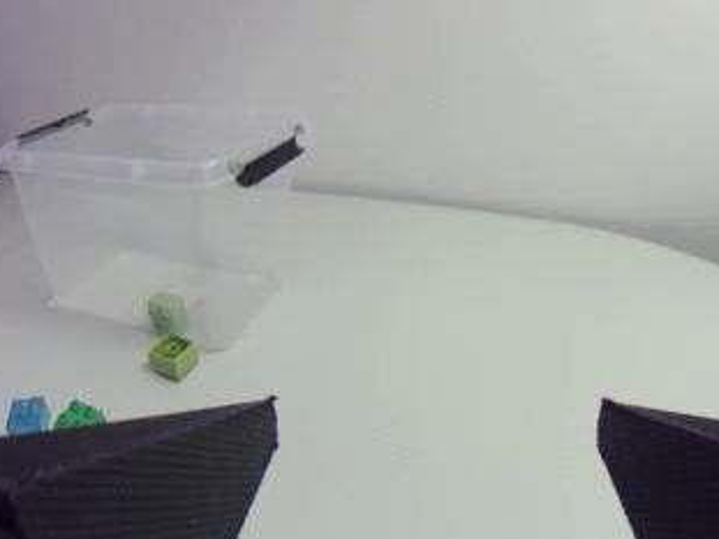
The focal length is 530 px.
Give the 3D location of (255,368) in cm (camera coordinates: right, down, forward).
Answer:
(-9.0, 8.4, 43.8)

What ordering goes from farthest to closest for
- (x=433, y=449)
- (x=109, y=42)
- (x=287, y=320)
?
(x=109, y=42) → (x=287, y=320) → (x=433, y=449)

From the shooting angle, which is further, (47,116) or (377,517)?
(47,116)

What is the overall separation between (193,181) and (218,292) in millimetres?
106

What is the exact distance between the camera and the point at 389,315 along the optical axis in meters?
0.511

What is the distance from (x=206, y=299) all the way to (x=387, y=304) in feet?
0.612

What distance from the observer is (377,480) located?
0.335m

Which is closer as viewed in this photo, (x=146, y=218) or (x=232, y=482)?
(x=232, y=482)

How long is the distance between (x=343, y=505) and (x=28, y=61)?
99.5cm

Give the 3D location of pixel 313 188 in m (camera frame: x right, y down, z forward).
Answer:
(-0.074, -0.126, 0.819)

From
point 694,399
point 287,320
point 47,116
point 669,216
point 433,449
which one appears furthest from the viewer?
point 47,116

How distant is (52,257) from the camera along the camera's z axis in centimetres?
47.4

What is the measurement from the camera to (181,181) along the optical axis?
349 millimetres

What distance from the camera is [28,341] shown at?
45.7 centimetres

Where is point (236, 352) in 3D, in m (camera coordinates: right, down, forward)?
(-0.110, 0.073, 0.456)

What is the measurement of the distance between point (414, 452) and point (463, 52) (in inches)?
21.10

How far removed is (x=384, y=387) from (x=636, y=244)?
1.543 ft

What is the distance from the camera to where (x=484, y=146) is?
72.2cm

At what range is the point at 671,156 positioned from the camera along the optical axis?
655 millimetres

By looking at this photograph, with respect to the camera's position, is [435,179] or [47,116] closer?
[435,179]

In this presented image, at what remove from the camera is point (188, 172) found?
0.347m

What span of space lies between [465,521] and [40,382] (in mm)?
376

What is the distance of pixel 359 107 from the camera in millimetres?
740
